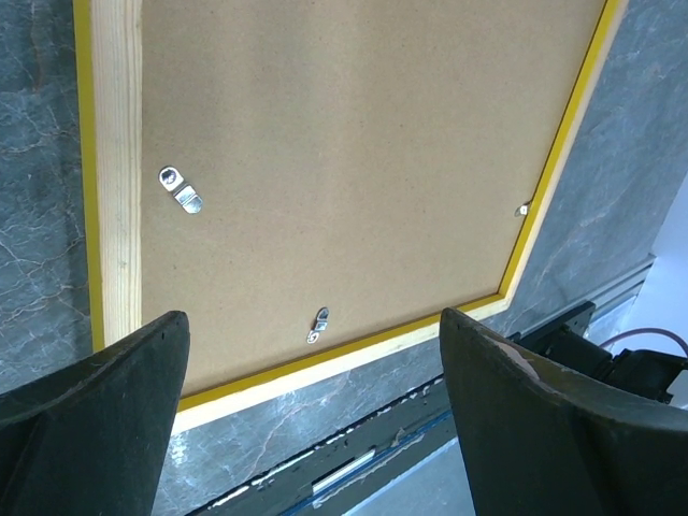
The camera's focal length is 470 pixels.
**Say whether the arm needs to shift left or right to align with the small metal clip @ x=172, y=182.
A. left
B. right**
A

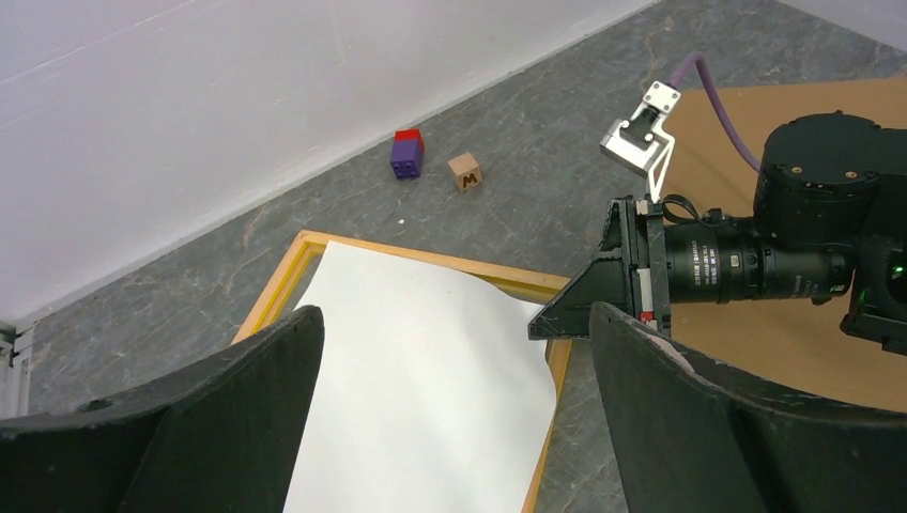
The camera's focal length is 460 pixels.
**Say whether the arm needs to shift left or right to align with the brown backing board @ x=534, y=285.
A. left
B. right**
B

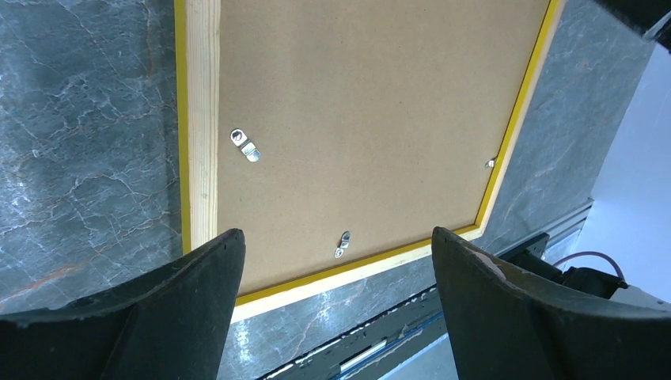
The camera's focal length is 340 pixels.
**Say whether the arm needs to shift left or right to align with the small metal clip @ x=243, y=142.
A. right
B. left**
B

